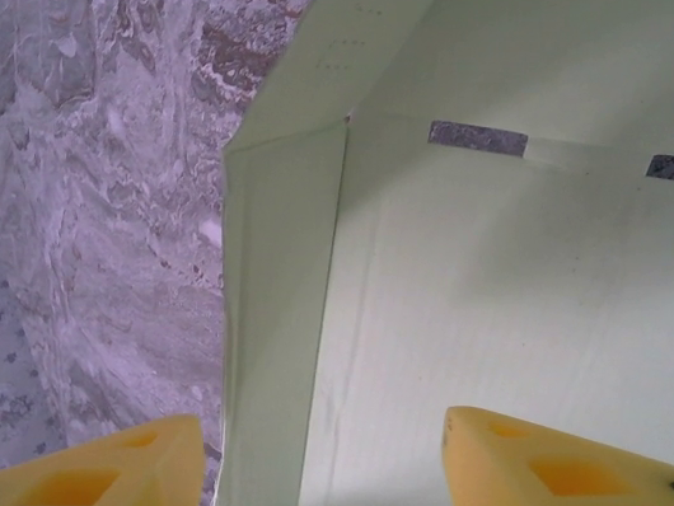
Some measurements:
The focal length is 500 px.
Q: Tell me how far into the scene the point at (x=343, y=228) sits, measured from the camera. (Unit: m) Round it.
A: 0.19 m
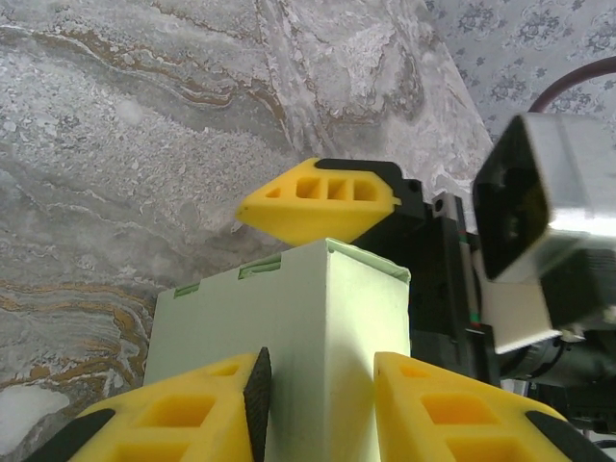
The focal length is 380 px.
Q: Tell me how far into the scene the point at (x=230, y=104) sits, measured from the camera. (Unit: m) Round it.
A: 0.22 m
